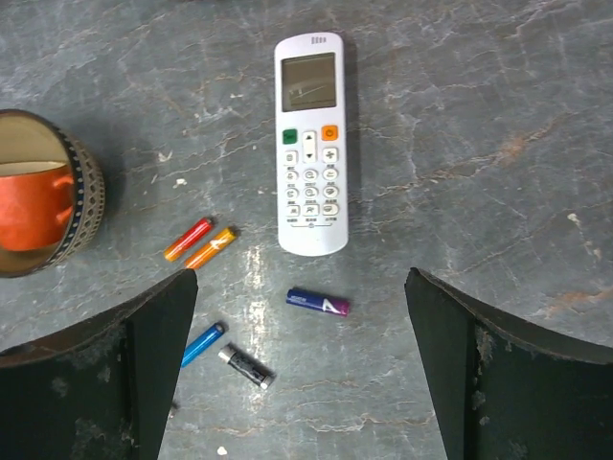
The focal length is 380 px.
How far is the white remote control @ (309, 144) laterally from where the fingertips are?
0.3in to the right
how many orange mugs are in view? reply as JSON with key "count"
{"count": 1}
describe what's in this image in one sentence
A gripper's two dark fingers reach over a grey marbled surface with a white remote, several small colored sticks, and an orange mug in a round container at the left.
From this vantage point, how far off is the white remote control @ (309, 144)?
9.5in
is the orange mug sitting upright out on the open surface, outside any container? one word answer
No
